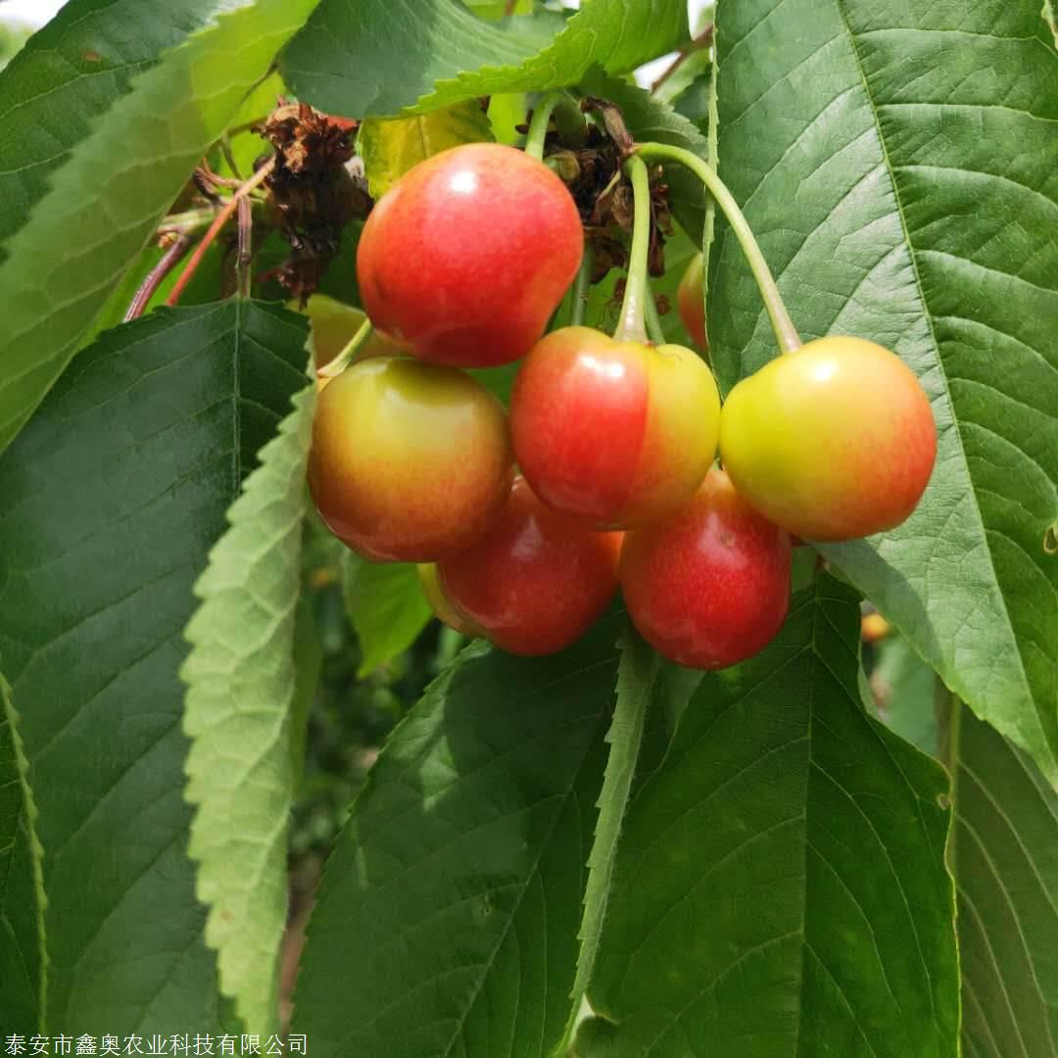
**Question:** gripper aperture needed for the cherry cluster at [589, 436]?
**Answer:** Maybe 58 mm.

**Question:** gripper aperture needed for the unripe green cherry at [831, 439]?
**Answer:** Maybe 21 mm.

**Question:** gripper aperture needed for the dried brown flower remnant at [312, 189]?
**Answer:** Maybe 13 mm.

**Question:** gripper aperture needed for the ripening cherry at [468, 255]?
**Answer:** Maybe 23 mm.

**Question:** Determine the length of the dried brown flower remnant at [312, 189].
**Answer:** Around 26 mm long.

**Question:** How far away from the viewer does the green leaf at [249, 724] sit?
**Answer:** That's 165 mm.

